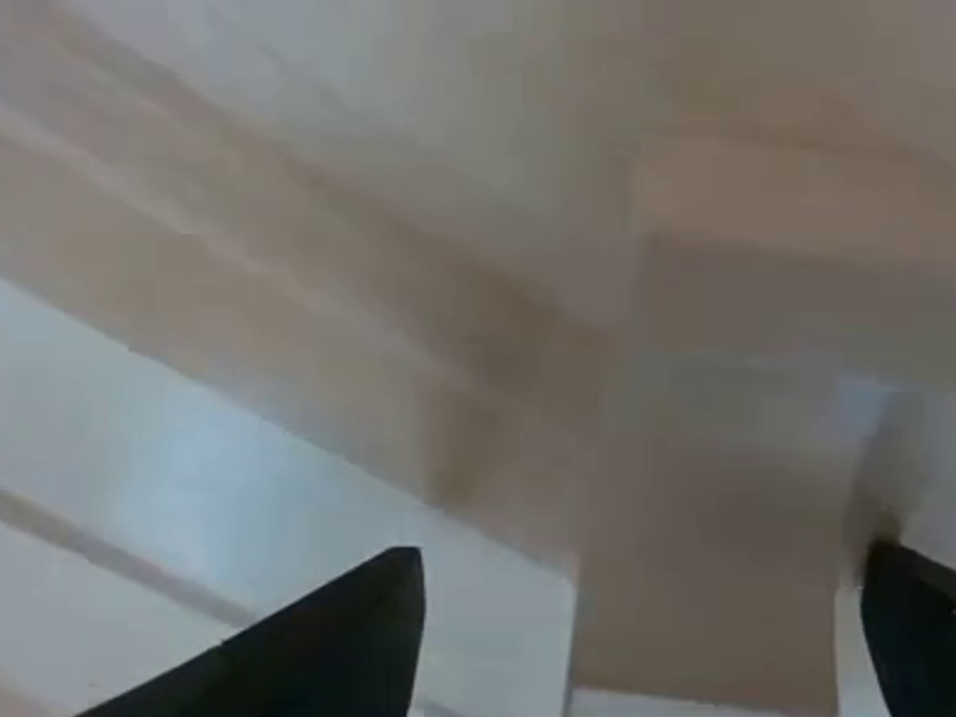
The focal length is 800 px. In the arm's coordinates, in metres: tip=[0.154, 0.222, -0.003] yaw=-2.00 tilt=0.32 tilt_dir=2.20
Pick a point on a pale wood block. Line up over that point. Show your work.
Pale wood block: pixel (760, 466)
Going straight down, the gripper lands at: (648, 581)
Offset right in the image ≈ 0.013 m
Offset up in the image ≈ 0.014 m
Image right, in the arm's axes = (cos(yaw), sin(yaw)) = (cos(-2.00), sin(-2.00)) = (-0.416, -0.909)
Image up, in the arm's axes = (-sin(yaw), cos(yaw)) = (0.909, -0.416)
Move = offset right × image right + offset up × image up = 0.013 × (-0.416, -0.909) + 0.014 × (0.909, -0.416) = (0.007, -0.018) m
Target = tip + move = (0.154, 0.222) + (0.007, -0.018) = (0.161, 0.204) m
Distance to move = √(0.007² + (-0.018)²) = 0.019 m
Lined up already (within 0.02 m)? 0.019 < 0.02, so yes
